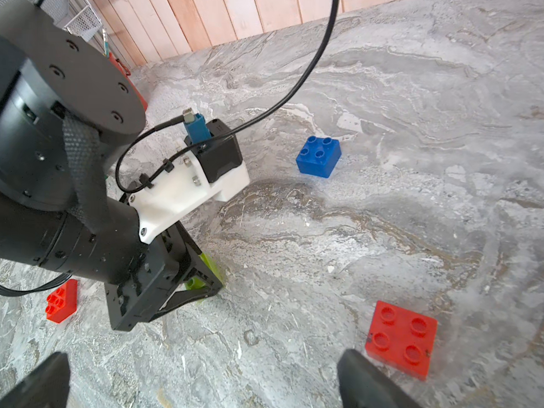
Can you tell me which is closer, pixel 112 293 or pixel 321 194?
pixel 112 293

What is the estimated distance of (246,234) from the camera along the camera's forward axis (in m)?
0.30

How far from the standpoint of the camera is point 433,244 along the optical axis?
24.4 cm

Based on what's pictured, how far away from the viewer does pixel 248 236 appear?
30.1 centimetres

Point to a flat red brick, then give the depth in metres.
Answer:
(401,345), 0.196 metres

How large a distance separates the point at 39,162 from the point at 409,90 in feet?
1.15

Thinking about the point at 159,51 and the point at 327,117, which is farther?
the point at 159,51

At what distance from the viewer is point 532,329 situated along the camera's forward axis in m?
0.20

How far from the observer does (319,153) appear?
302 millimetres

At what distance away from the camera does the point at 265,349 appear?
232 millimetres

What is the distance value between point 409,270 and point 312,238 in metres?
0.08

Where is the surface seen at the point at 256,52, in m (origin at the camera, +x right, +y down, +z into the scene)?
(-0.033, -0.257, 0.520)

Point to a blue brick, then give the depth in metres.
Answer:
(319, 157), 0.296 metres

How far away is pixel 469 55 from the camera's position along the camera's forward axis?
1.114 ft

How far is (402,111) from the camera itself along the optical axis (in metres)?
0.33

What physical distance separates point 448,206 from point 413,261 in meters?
0.05

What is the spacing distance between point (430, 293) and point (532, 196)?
9.6cm

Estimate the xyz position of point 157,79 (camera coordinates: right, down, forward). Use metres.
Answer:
(-0.281, -0.286, 0.643)

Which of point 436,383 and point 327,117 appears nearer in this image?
point 436,383
